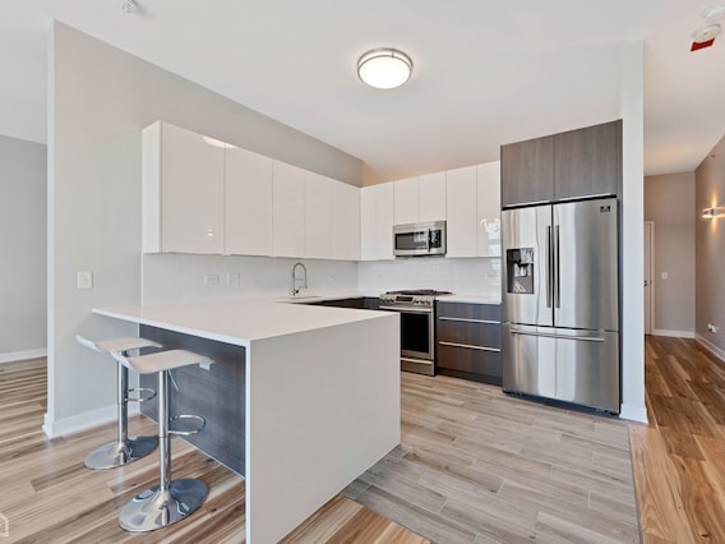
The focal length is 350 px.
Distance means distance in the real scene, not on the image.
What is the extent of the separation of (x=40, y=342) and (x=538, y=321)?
19.6 feet

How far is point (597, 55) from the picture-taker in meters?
2.73

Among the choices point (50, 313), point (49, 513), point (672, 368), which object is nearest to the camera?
point (49, 513)

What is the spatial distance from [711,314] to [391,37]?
569cm

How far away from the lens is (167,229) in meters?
2.84

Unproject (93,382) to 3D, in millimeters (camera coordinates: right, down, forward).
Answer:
(-2015, 834, 2767)

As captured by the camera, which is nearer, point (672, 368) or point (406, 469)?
point (406, 469)

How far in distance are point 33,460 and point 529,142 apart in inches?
169

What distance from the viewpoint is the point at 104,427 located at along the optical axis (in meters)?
2.71

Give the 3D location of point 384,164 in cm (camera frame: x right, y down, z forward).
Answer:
(37, -169, 556)

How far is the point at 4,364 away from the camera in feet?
14.5

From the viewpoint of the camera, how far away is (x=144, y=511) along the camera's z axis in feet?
5.58

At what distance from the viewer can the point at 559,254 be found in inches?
113

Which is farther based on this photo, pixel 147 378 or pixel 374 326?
pixel 147 378

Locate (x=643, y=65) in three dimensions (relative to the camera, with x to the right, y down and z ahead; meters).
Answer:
(2.39, -1.74, 2.89)

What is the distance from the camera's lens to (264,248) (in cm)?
360

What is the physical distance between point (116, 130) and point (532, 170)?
11.3 ft

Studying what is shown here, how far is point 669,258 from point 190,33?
7520 millimetres

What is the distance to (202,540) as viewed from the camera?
1.54 m

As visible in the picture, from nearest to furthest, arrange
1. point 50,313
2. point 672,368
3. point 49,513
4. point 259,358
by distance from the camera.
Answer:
point 259,358 < point 49,513 < point 50,313 < point 672,368

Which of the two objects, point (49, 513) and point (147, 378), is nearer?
point (49, 513)

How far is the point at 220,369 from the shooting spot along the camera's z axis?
2.18m

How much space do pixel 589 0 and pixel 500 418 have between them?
9.61ft
